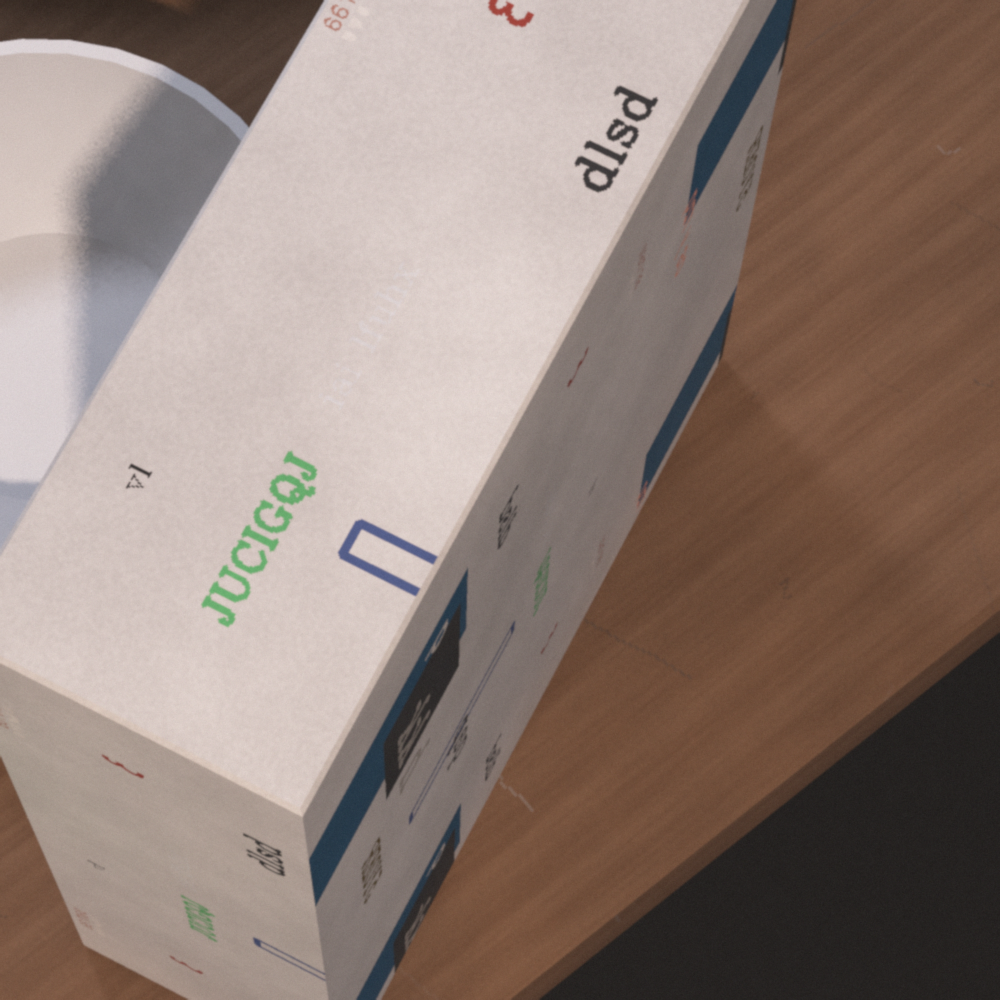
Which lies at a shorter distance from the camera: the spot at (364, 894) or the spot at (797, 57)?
Pretty sure it's the spot at (364, 894).
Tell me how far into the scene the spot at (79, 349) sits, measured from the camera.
Approximately 0.743 metres.
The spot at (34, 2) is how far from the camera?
Around 0.773 metres.
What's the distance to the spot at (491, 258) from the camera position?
0.528 metres.
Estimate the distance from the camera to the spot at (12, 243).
Somewhere near 0.750 metres.
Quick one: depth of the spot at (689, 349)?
It's 0.685 metres away.
